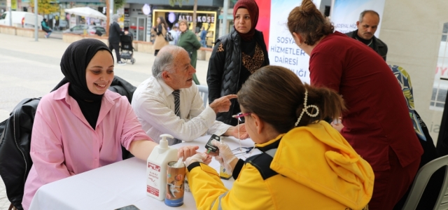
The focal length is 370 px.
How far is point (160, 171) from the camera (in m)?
1.450
